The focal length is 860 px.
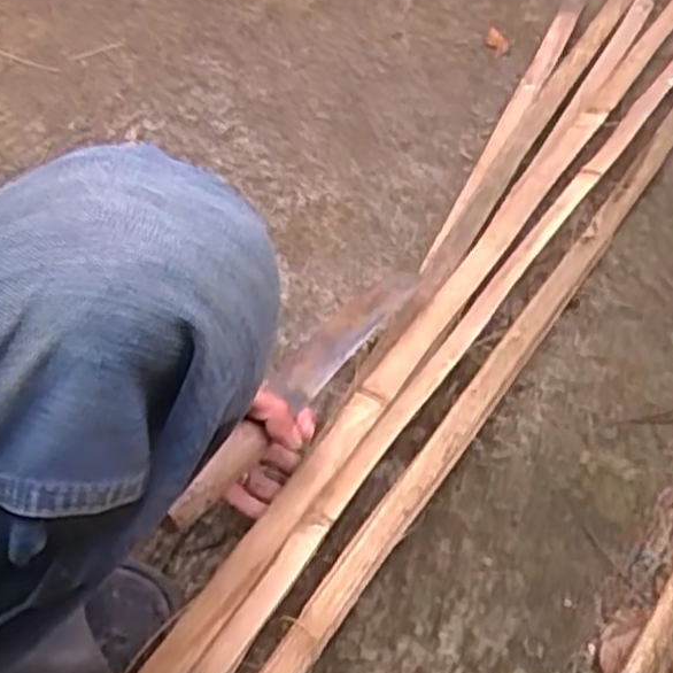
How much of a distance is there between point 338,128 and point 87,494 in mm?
711

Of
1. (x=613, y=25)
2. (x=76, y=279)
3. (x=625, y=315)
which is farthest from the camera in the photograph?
(x=613, y=25)

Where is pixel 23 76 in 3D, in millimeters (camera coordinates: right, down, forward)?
(-366, -304, 973)

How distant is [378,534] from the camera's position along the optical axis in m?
0.614

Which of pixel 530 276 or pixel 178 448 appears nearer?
pixel 178 448

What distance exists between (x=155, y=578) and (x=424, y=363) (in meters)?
0.261

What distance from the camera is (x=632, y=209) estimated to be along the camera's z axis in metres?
0.848

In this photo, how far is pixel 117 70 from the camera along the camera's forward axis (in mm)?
981

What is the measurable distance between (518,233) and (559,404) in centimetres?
17.1

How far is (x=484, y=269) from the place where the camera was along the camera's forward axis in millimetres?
777

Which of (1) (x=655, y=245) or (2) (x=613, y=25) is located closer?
(1) (x=655, y=245)

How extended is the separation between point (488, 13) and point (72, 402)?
0.947 meters

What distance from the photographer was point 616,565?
0.642 m

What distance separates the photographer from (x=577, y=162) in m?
0.873

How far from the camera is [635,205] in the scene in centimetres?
85.2

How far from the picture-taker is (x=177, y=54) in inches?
39.55

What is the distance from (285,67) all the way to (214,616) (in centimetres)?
65.8

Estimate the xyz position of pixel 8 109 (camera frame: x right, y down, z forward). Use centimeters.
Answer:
(-37.0, -25.6, 93.9)

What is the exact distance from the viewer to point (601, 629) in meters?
0.617

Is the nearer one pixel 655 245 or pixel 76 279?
pixel 76 279

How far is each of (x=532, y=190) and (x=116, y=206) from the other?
0.634 metres

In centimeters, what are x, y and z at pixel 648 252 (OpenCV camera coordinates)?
(28.9, -7.9, 82.3)

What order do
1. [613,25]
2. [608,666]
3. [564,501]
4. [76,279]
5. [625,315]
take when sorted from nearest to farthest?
[76,279], [608,666], [564,501], [625,315], [613,25]
